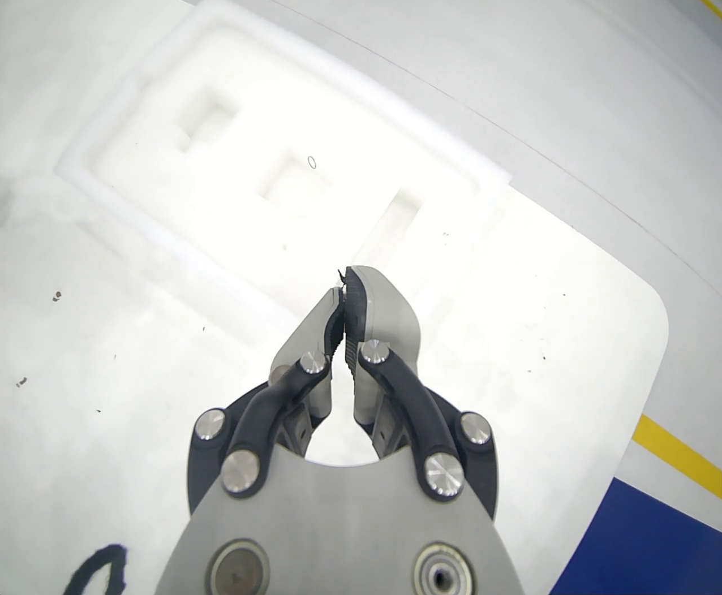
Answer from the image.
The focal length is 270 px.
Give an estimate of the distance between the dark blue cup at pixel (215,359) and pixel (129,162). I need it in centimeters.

No dark blue cup in view, so I can't say.

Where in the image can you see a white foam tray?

(129,83)

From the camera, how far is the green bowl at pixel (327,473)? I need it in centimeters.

I don't see any green bowl in this image.

